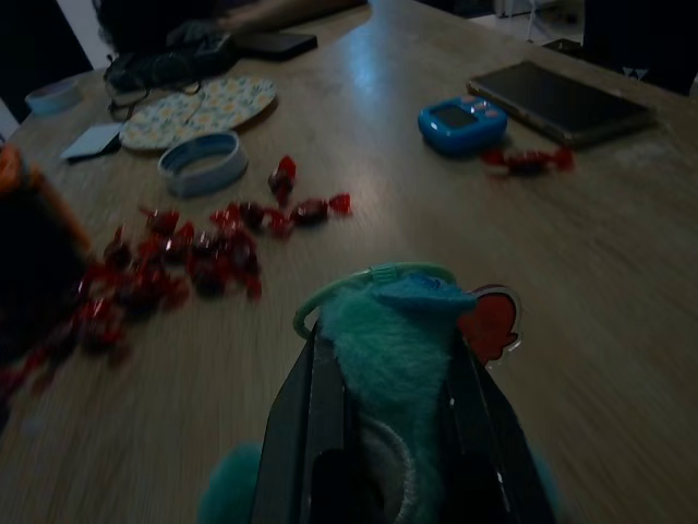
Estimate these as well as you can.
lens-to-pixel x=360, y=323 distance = 8.3 cm
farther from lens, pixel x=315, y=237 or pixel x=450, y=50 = pixel x=450, y=50
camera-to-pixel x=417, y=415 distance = 7.3 cm
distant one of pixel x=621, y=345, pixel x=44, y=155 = pixel x=44, y=155
